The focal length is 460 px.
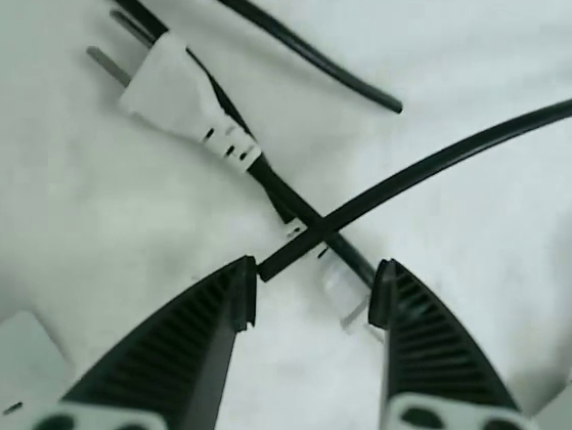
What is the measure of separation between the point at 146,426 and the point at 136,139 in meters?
0.087

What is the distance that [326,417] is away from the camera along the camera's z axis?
0.160 m

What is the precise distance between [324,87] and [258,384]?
99mm

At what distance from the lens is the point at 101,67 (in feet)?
0.429

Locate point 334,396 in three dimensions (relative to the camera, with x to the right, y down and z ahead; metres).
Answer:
(0.017, 0.063, 0.159)

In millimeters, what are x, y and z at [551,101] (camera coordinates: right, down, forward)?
(85, -36, 149)

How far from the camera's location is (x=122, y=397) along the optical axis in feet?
0.267

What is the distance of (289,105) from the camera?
13.9 cm

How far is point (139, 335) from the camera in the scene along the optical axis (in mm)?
97

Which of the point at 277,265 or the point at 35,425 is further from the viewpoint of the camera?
the point at 277,265

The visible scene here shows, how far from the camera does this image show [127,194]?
0.139 meters

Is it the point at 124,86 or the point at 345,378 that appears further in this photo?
the point at 345,378

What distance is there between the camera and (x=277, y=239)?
0.481 ft

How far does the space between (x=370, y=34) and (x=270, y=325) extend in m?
0.096

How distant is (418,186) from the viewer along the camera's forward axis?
14.9 centimetres

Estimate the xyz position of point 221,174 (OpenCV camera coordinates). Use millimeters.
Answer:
(-20, -12, 141)

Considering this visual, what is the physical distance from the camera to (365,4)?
0.136 metres

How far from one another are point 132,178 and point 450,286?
0.359 ft

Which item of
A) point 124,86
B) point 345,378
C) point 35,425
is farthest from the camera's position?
point 345,378

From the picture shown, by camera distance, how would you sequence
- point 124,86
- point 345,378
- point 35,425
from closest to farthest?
1. point 35,425
2. point 124,86
3. point 345,378

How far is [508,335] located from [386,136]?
8.4 centimetres

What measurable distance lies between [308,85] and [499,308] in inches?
3.97

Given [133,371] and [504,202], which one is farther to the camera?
[504,202]
